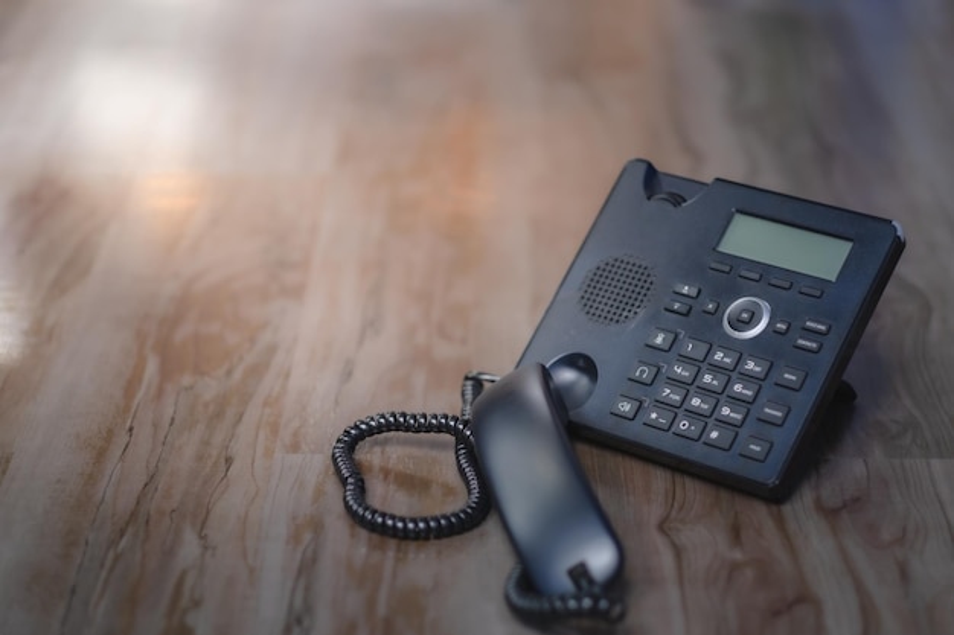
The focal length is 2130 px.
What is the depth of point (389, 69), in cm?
216.8
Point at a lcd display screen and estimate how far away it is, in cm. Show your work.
Location: (785, 245)
Endpoints: (726, 232), (846, 259)
Apparent span = √((846 - 726)² + (259 - 232)²) = 123 px
Physical span ≈ 8.8 cm
Depth = focal length · physical span / apparent span = 2130 · 8.8 / 123 = 152.4 cm
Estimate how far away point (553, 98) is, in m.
2.100
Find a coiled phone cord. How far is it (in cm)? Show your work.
Location: (456, 518)
Endpoints: (358, 421), (617, 619)
Apparent span = √((617 - 358)² + (619 - 421)²) = 326 px
Physical span ≈ 22.0 cm
Depth = focal length · physical span / apparent span = 2130 · 22.0 / 326 = 143.7 cm
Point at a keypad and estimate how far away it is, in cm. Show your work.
Location: (717, 376)
Endpoints: (617, 398), (820, 349)
Apparent span = √((820 - 617)² + (398 - 349)²) = 209 px
Physical span ≈ 14.5 cm
Depth = focal length · physical span / apparent span = 2130 · 14.5 / 209 = 147.8 cm
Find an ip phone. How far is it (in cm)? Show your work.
Location: (657, 370)
Endpoints: (392, 535), (867, 215)
Apparent span = √((867 - 392)² + (535 - 215)²) = 573 px
Physical span ≈ 40.1 cm
Depth = focal length · physical span / apparent span = 2130 · 40.1 / 573 = 149.1 cm
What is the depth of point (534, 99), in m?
2.096
